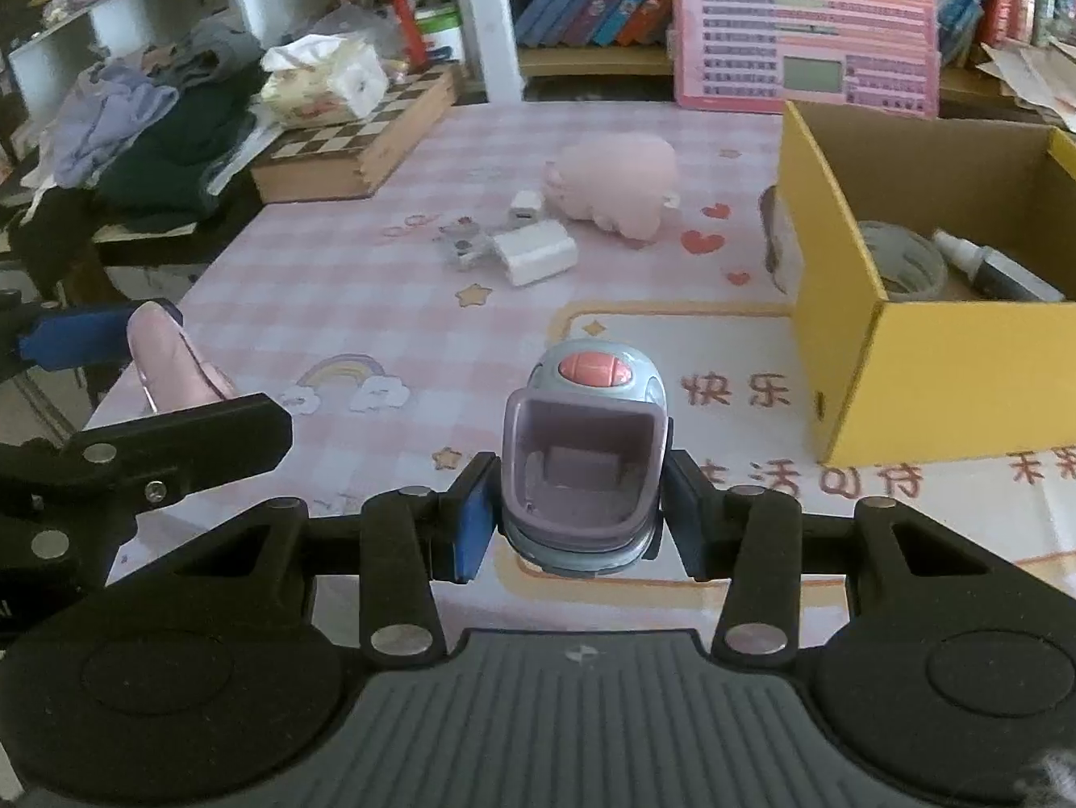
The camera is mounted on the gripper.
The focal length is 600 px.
**Question:** Does a 10 cm opening suffice to grasp the pink plush pig at [618, 182] across its width?
**Answer:** Yes

**Question:** please estimate depth for the box at [918, 379]
Report lengths in centimeters.
**Answer:** Approximately 24.5 cm

**Question:** Please report the distance between the lens and the pink plush pig at [618, 182]. Report lengths in centimeters.
**Answer:** Approximately 43.6 cm

